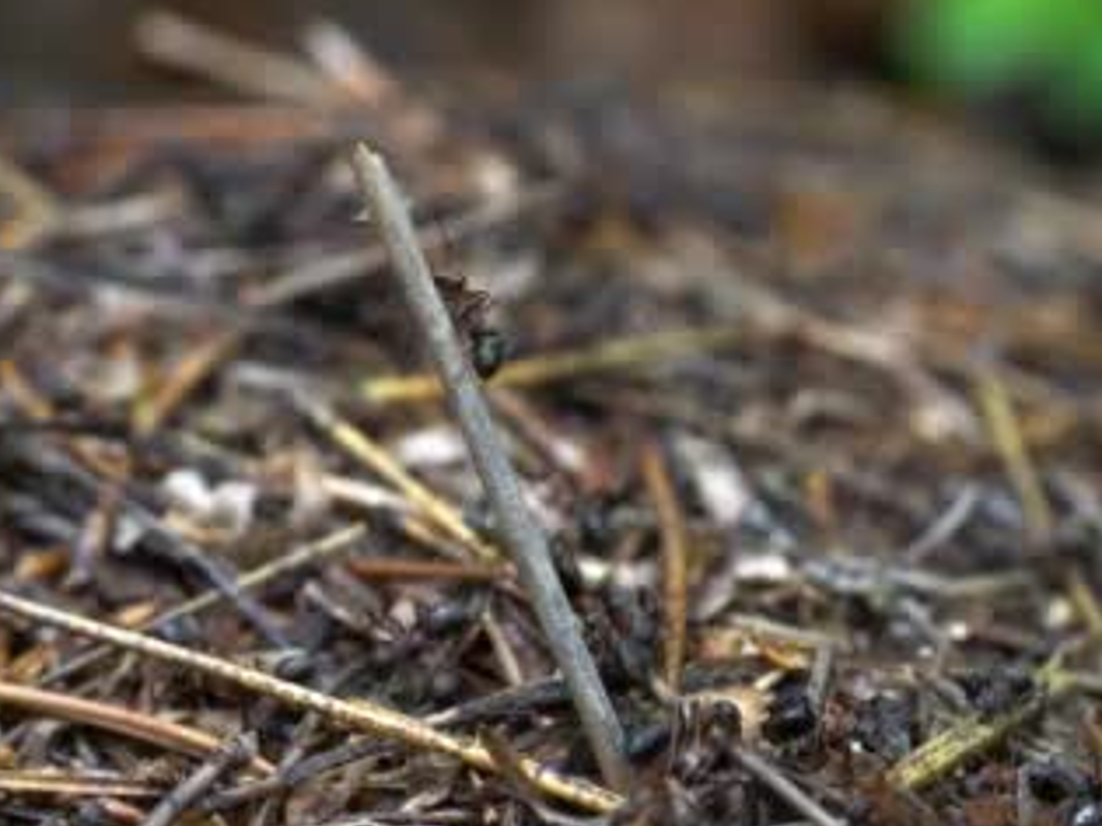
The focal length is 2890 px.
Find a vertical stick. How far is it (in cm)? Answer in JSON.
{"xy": [491, 467], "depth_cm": 20.7}
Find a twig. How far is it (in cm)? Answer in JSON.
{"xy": [271, 691], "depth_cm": 21.4}
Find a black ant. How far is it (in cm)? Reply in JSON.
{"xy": [474, 323], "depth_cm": 21.0}
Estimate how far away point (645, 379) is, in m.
0.26
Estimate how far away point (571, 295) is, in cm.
27.6
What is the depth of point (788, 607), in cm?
23.1
